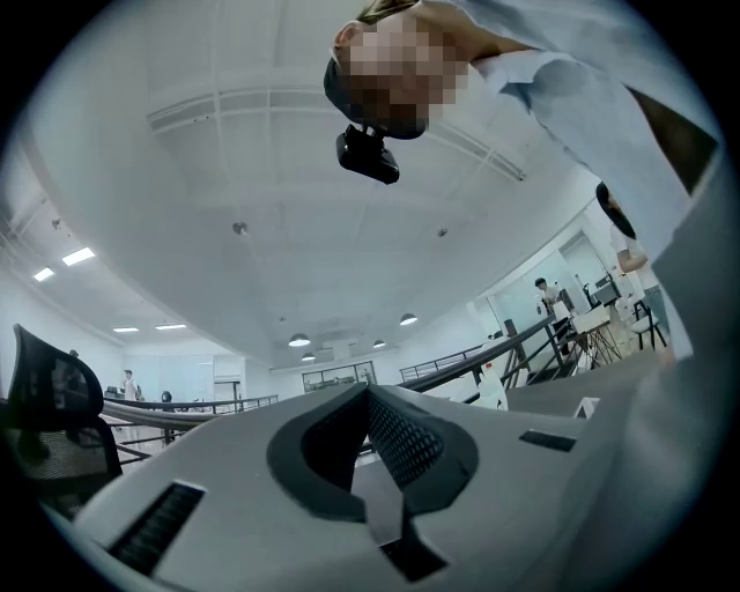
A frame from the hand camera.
Question: Checking: how far is the surface at (422,232) from my camera right now, in feet?
Answer: 11.9 feet

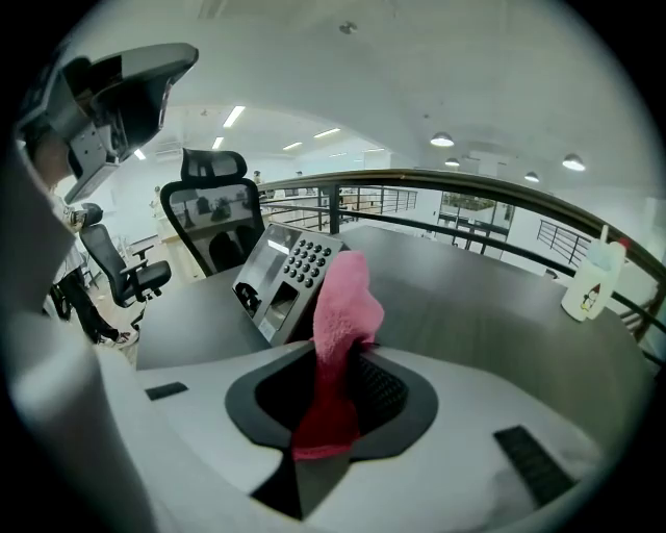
Question: Checking: how far is the surface at (211,140) from my camera right now, in feet?
Answer: 12.1 feet

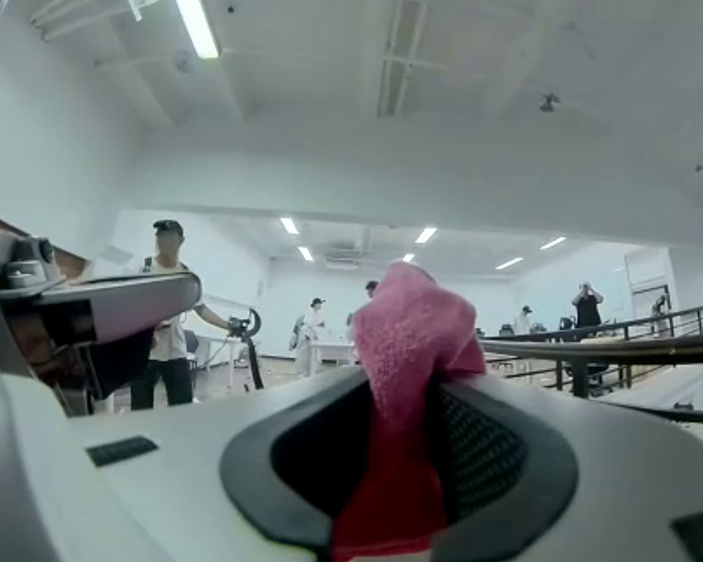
Question: Checking: how far is the surface at (194,335) from my camera right now, in feet?
Answer: 13.9 feet

